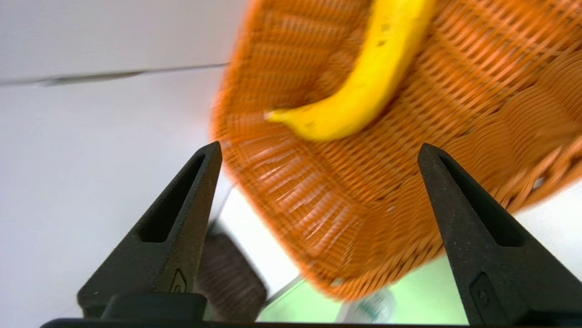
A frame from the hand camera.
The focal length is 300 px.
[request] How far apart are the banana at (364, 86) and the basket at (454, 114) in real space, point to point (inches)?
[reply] about 2.6 inches
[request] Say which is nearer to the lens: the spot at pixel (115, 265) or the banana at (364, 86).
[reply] the spot at pixel (115, 265)
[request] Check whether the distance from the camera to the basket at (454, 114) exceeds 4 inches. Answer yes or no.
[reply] yes
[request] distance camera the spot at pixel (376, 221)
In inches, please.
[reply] about 9.7 inches
